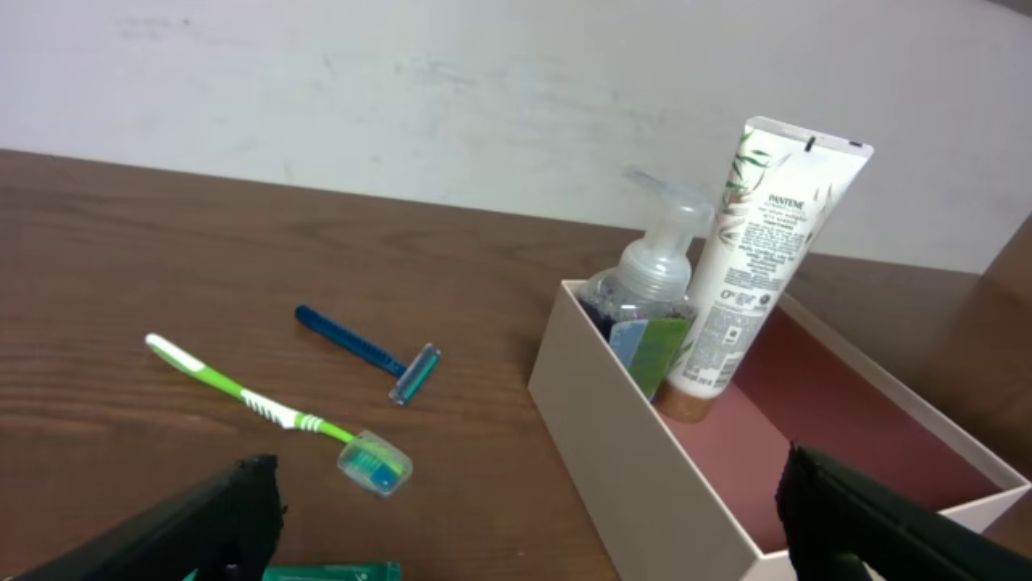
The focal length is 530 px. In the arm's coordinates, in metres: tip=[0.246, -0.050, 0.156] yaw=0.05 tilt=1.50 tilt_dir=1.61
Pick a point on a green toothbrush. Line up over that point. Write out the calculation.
Green toothbrush: pixel (374, 462)
Spot straight below the gripper: below the image
Gap right in the image ≈ -0.039 m
Gap up in the image ≈ 0.134 m
Image right, in the arm's axes = (cos(yaw), sin(yaw)) = (cos(0.05), sin(0.05)) = (0.999, 0.050)
Image up, in the arm's axes = (-sin(yaw), cos(yaw)) = (-0.050, 0.999)
Move = gap right × image right + gap up × image up = -0.039 × (0.999, 0.050) + 0.134 × (-0.050, 0.999) = (-0.046, 0.132) m
Goal = tip + move = (0.246, -0.050) + (-0.046, 0.132) = (0.200, 0.082) m
Length of the move = √((-0.046)² + 0.132²) = 0.140 m
Lined up to begin with (within 0.02 m)? 0.140 ≥ 0.02, so no
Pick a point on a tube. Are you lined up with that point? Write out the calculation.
Tube: pixel (797, 167)
Spot straight below the gripper: below the image
Gap right in the image ≈ 0.156 m
Gap up in the image ≈ 0.228 m
Image right, in the arm's axes = (cos(yaw), sin(yaw)) = (cos(0.05), sin(0.05)) = (0.999, 0.050)
Image up, in the arm's axes = (-sin(yaw), cos(yaw)) = (-0.050, 0.999)
Move = gap right × image right + gap up × image up = 0.156 × (0.999, 0.050) + 0.228 × (-0.050, 0.999) = (0.144, 0.236) m
Goal = tip + move = (0.246, -0.050) + (0.144, 0.236) = (0.390, 0.186) m
Length of the move = √(0.144² + 0.236²) = 0.276 m
Lined up (within 0.02 m)? 0.276 ≥ 0.02, so no
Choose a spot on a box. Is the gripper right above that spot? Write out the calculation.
Box: pixel (674, 481)
Spot straight below the gripper: below the image
Gap right in the image ≈ 0.093 m
Gap up in the image ≈ 0.088 m
Image right, in the arm's axes = (cos(yaw), sin(yaw)) = (cos(0.05), sin(0.05)) = (0.999, 0.050)
Image up, in the arm's axes = (-sin(yaw), cos(yaw)) = (-0.050, 0.999)
Move = gap right × image right + gap up × image up = 0.093 × (0.999, 0.050) + 0.088 × (-0.050, 0.999) = (0.089, 0.093) m
Goal = tip + move = (0.246, -0.050) + (0.089, 0.093) = (0.335, 0.043) m
Length of the move = √(0.089² + 0.093²) = 0.129 m
Lined up (within 0.02 m)? 0.129 ≥ 0.02, so no
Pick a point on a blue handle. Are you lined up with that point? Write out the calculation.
Blue handle: pixel (310, 317)
Spot straight below the gripper: below the image
Gap right in the image ≈ -0.116 m
Gap up in the image ≈ 0.252 m
Image right, in the arm's axes = (cos(yaw), sin(yaw)) = (cos(0.05), sin(0.05)) = (0.999, 0.050)
Image up, in the arm's axes = (-sin(yaw), cos(yaw)) = (-0.050, 0.999)
Move = gap right × image right + gap up × image up = -0.116 × (0.999, 0.050) + 0.252 × (-0.050, 0.999) = (-0.128, 0.246) m
Goal = tip + move = (0.246, -0.050) + (-0.128, 0.246) = (0.118, 0.196) m
Length of the move = √((-0.128)² + 0.246²) = 0.277 m
Lined up (within 0.02 m)? 0.277 ≥ 0.02, so no
